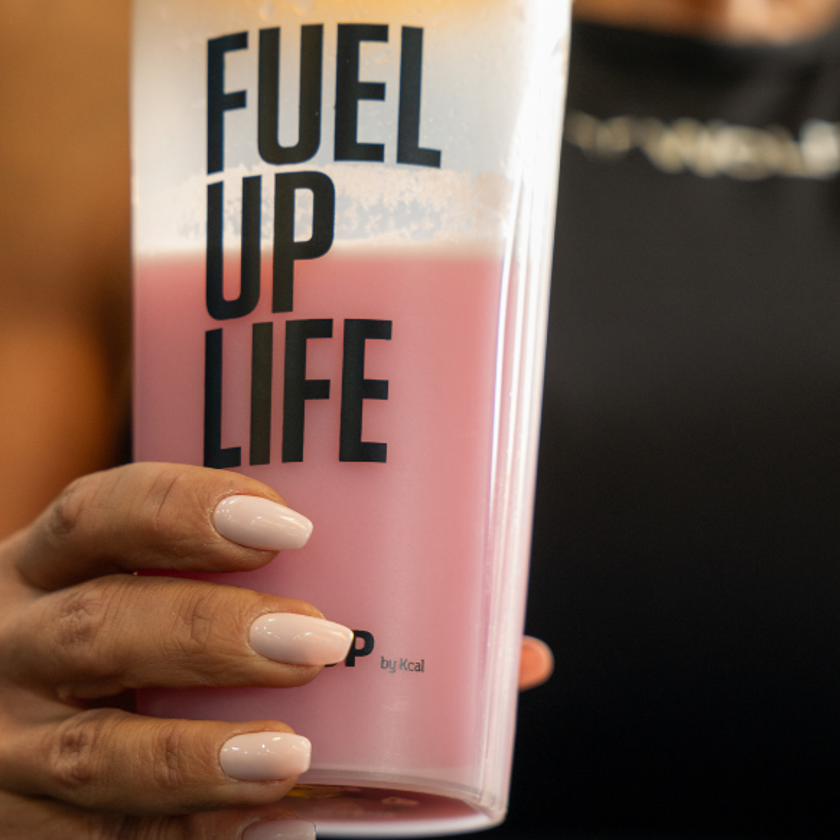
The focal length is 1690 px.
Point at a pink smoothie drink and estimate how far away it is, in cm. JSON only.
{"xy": [355, 505], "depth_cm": 33.6}
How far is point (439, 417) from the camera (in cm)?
33.8
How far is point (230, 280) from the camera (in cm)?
33.9
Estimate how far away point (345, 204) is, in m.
0.333
